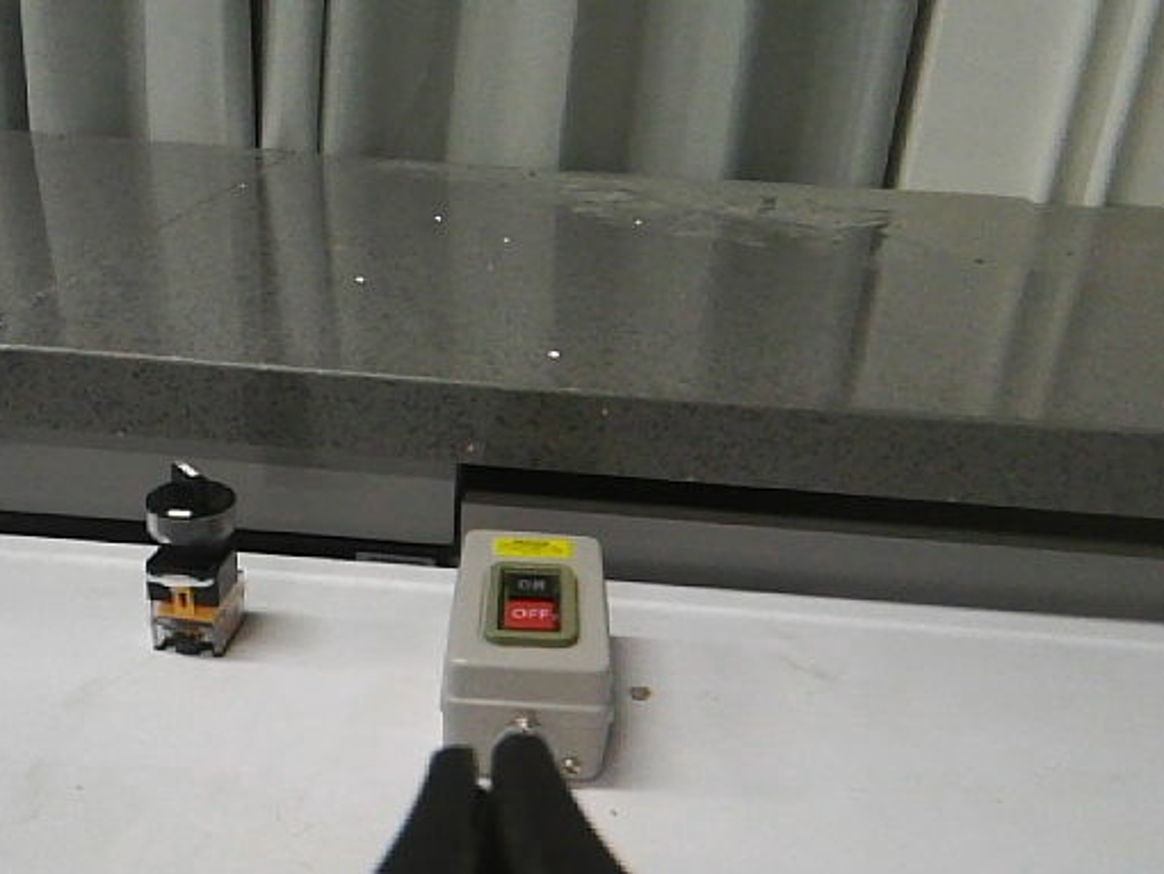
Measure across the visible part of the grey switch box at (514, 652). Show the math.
Real size: about 5.6 cm
Edge pixels: (447, 648), (611, 660)
Size in pixels = sqrt((611 - 447)^2 + (660 - 648)^2) = 164 px
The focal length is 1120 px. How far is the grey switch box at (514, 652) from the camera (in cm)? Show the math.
Depth = focal length * real size / size in pixels = 1120 * 5.6 / 164 = 38.2 cm
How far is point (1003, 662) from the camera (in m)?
0.484
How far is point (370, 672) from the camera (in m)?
0.454
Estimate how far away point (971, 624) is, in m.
0.511
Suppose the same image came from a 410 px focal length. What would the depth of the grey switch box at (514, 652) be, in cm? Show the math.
Depth = focal length * real size / size in pixels = 410 * 5.6 / 164 = 14.0 cm
